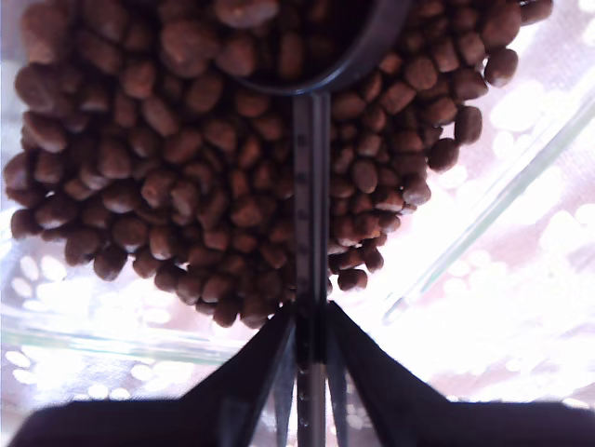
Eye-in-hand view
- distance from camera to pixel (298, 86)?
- 88 mm
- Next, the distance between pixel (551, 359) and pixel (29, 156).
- 323 mm
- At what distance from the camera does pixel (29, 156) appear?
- 96 mm
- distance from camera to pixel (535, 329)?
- 264 mm
